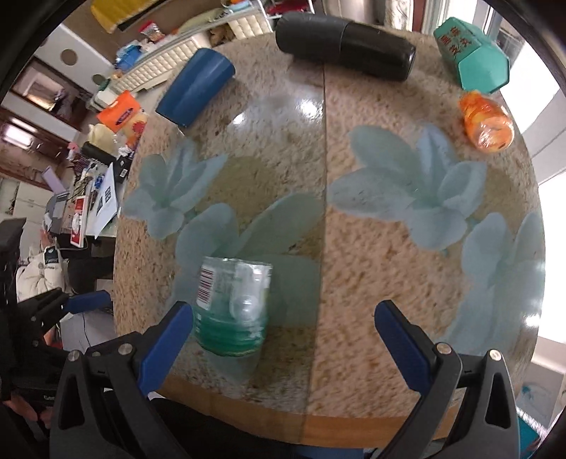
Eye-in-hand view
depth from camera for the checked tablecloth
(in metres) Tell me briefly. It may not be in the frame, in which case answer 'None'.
None

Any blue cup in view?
yep

